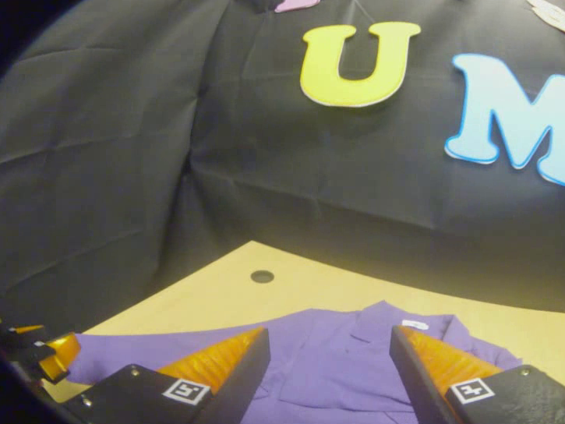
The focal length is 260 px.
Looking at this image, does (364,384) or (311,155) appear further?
(311,155)

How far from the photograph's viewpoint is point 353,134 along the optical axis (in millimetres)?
507

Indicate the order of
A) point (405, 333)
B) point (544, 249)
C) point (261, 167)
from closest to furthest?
1. point (405, 333)
2. point (544, 249)
3. point (261, 167)

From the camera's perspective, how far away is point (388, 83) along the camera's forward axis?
435 millimetres

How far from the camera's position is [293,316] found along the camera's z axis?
40.8cm

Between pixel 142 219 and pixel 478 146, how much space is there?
3.983 ft

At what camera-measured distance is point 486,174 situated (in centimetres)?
35.6

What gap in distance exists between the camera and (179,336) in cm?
34.3

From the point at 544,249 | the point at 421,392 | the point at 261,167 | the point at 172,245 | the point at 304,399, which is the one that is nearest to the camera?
the point at 421,392

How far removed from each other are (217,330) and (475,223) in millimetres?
535

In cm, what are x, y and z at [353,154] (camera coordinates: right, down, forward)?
(15.0, -14.3, 51.5)

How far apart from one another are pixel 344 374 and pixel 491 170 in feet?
1.580

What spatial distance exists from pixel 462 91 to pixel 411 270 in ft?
1.508

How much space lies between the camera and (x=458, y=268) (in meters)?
0.425

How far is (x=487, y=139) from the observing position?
34.1 centimetres

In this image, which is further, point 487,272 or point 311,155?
point 311,155

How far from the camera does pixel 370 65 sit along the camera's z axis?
45.5 cm

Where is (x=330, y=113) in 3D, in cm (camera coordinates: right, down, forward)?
(9.9, -25.8, 52.8)

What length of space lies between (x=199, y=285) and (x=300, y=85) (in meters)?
0.580

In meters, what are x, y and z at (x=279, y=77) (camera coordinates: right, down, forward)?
(-0.028, -0.419, 0.602)

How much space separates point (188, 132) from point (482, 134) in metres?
0.996

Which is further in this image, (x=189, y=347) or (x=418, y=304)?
(x=418, y=304)

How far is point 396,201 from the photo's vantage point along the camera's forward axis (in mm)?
479
